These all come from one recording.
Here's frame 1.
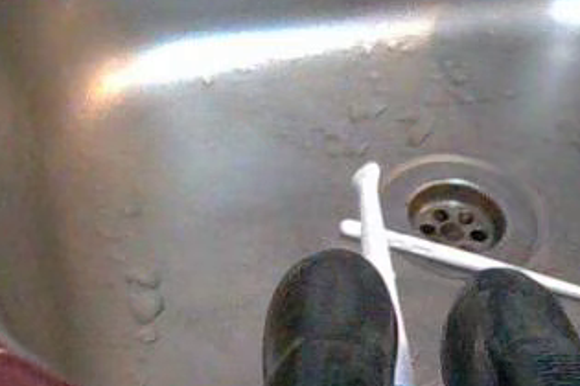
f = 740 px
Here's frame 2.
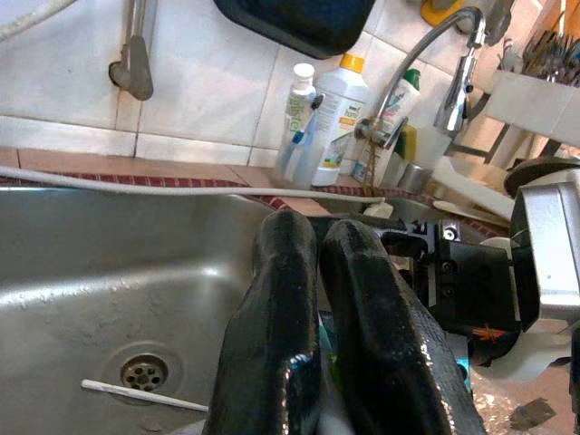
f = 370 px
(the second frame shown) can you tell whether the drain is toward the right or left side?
left

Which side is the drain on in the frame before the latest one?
right

